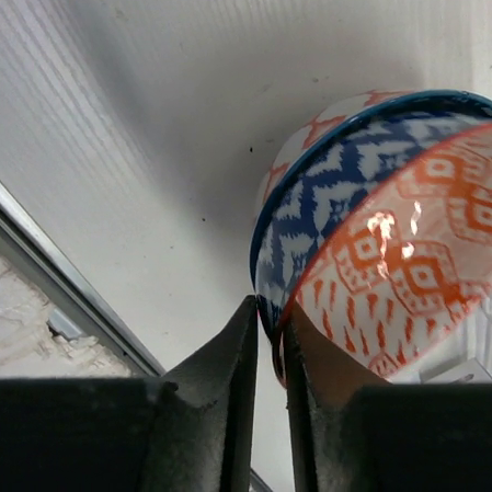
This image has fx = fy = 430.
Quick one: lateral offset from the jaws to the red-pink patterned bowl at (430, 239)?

7.0 cm right

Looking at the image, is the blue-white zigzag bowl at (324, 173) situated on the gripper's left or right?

right

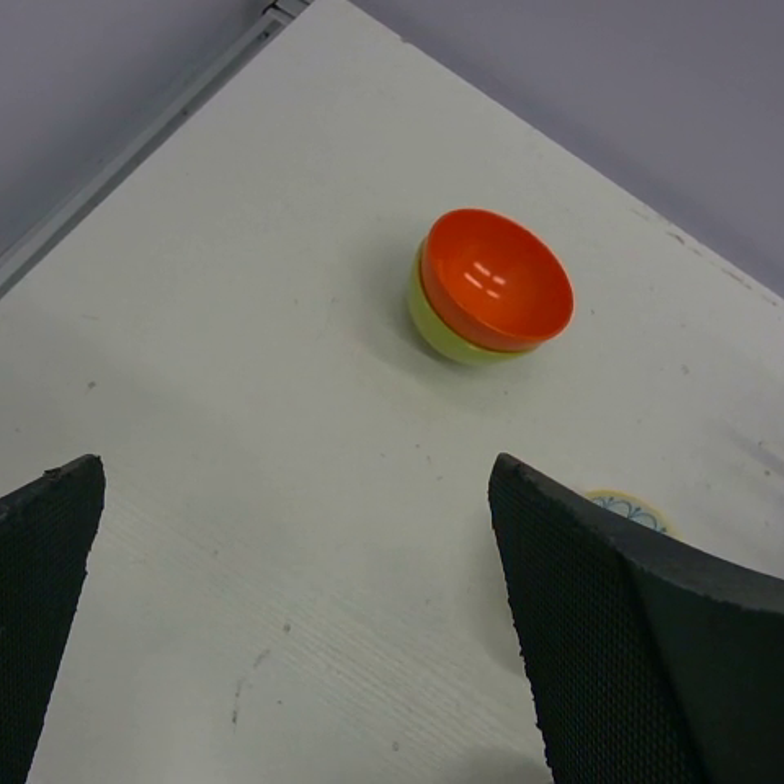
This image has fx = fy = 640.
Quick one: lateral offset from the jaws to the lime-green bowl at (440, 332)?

8.9 cm right

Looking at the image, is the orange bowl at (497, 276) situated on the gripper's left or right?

right

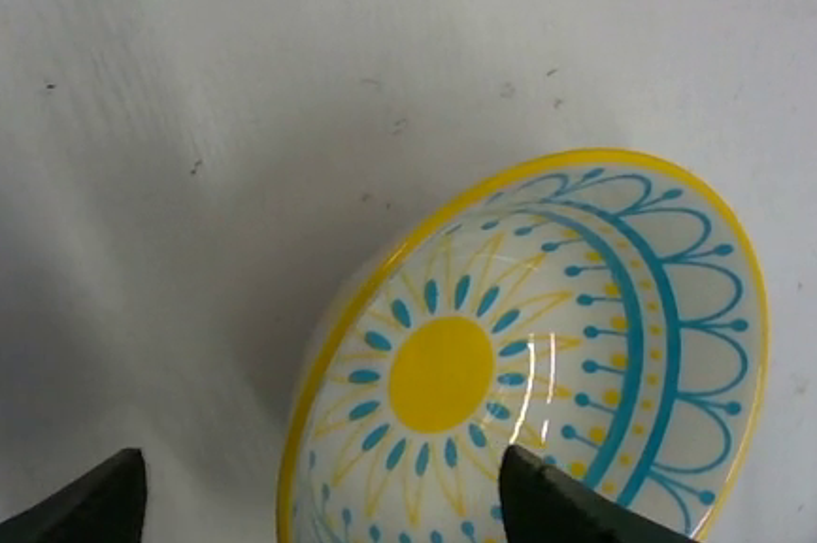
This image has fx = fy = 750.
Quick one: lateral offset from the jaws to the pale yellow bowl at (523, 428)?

5.2 cm right

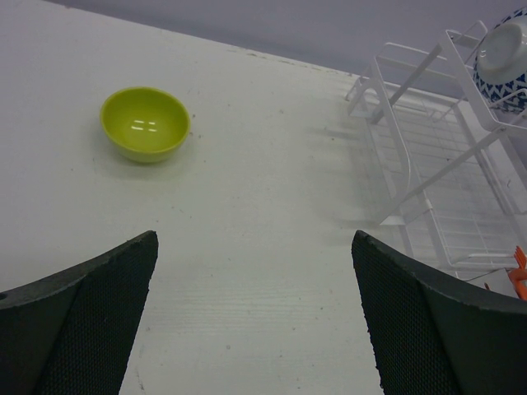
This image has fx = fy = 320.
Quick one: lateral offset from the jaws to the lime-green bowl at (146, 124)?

16.4 cm left

